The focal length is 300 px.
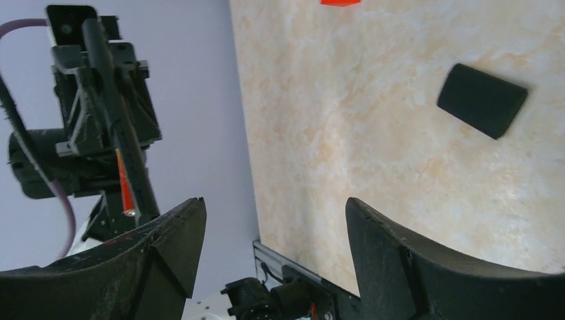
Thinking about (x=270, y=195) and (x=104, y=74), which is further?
(x=270, y=195)

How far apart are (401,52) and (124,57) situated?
0.265 m

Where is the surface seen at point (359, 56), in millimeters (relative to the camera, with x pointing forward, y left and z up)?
(358, -93, 125)

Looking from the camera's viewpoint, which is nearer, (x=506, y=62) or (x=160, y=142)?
(x=506, y=62)

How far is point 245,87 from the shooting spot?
0.751 m

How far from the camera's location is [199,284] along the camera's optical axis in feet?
2.517

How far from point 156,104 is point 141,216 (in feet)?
2.209

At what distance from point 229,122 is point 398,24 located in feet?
1.927

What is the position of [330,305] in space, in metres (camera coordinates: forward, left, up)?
(0.470, -0.077, -0.232)

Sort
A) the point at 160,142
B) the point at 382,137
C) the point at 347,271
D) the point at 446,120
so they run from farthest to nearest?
the point at 160,142 → the point at 347,271 → the point at 382,137 → the point at 446,120

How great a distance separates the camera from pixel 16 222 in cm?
62.8

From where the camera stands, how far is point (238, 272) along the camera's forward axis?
81.0cm

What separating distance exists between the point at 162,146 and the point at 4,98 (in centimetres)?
53.1

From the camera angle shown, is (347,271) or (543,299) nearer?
(543,299)

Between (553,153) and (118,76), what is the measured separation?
11.40 inches

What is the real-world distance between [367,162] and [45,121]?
2.317ft

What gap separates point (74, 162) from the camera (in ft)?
0.997

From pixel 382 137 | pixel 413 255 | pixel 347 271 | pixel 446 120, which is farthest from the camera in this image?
pixel 347 271

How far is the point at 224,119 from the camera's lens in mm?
820

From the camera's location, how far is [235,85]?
837mm

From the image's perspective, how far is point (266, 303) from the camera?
18.62 inches

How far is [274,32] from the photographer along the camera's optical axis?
1.858ft

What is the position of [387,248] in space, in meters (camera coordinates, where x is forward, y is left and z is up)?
(0.092, -0.032, -0.027)
